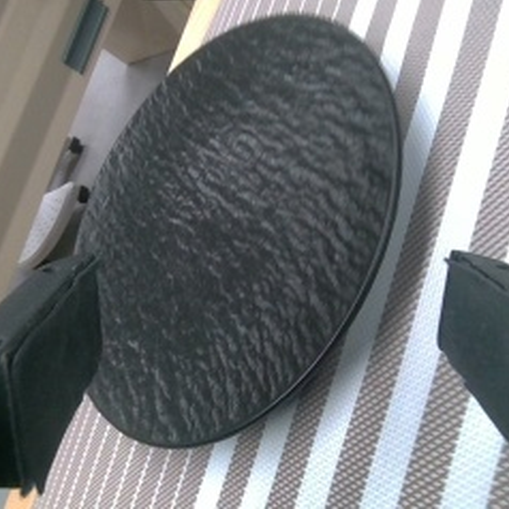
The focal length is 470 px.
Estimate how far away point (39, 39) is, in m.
1.19
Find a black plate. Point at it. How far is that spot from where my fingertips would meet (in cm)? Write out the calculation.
Where the fingertips would meet: pixel (262, 282), depth ≈ 11.4 cm
Black plate: pixel (247, 221), depth ≈ 21.3 cm
Forward = object depth - fingertip depth = 21.3 - 11.4 = 9.9 cm
Right of the fingertips ≈ 0.1 cm
Down from the fingertips ≈ -2.1 cm
Straight-line distance = sqrt(forward^2 + right^2 + down^2) = sqrt(9.9^2 + 0.1^2 + (-2.1)^2) = 10.1 cm
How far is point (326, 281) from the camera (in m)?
0.16
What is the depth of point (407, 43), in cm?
19.2
